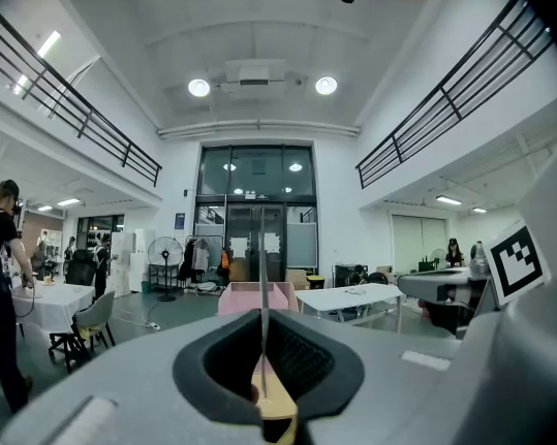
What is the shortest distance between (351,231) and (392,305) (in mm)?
2074

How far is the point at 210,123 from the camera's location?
3769 mm

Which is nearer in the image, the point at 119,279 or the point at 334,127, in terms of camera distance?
the point at 119,279

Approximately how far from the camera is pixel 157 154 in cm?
360.2

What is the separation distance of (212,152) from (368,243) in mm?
5350

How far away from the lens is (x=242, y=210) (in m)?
4.156

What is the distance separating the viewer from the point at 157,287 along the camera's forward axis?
3.050 metres

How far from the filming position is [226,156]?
14.535ft

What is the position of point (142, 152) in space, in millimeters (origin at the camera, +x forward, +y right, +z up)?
(2875, -3323, 1844)

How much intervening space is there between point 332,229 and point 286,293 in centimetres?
360.5

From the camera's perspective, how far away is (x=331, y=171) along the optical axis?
4341mm

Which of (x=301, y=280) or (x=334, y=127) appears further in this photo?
(x=334, y=127)

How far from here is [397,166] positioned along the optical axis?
295.9 centimetres

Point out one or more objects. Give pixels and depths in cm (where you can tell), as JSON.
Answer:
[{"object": "notebook", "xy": [264, 313]}, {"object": "desk organizer", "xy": [246, 298], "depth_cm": 66.2}]

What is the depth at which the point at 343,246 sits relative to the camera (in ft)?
13.150

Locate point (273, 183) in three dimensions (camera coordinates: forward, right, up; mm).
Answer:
(4427, -139, 1131)

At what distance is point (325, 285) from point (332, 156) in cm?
364.3

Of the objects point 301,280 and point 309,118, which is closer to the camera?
point 301,280
